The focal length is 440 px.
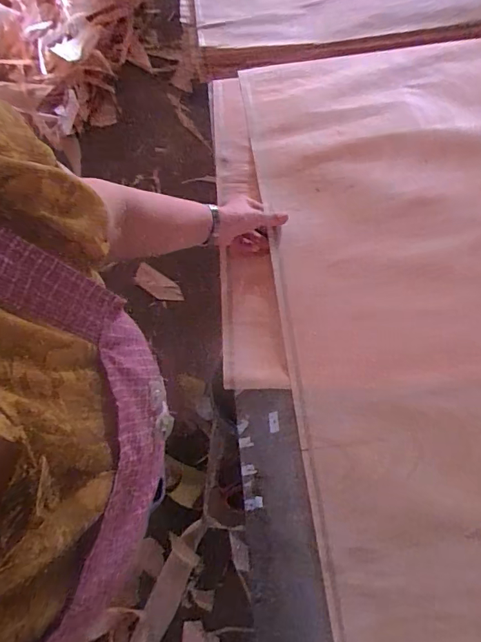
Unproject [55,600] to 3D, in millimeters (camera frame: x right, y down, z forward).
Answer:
(-109, 165, 261)

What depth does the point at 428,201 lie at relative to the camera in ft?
2.364

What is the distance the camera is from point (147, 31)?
5.666 ft

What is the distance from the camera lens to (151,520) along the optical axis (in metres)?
1.310

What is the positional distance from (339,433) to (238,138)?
1.712 ft

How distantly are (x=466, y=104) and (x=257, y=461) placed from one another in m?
0.713

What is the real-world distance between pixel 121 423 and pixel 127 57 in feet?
6.063

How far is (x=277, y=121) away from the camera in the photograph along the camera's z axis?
0.784 meters

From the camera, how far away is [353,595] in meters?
0.585

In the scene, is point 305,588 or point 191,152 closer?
point 305,588

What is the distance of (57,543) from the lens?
0.242 m

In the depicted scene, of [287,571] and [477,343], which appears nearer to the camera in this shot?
[287,571]

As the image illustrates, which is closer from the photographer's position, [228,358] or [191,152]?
[228,358]

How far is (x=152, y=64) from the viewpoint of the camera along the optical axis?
1757mm

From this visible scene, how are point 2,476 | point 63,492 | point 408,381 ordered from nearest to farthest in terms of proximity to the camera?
point 2,476 < point 63,492 < point 408,381

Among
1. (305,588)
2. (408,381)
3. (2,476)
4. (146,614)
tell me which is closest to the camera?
(2,476)

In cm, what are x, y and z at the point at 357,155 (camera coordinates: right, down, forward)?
(19.9, -28.1, 75.4)

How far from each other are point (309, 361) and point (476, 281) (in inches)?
11.64

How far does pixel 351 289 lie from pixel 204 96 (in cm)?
126.0

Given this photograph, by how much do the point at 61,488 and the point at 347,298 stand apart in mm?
537

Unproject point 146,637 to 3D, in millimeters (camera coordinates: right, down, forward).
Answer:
(-263, 886, 1242)

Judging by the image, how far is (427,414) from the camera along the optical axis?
64.7cm

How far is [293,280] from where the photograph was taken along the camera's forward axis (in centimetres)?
71.0
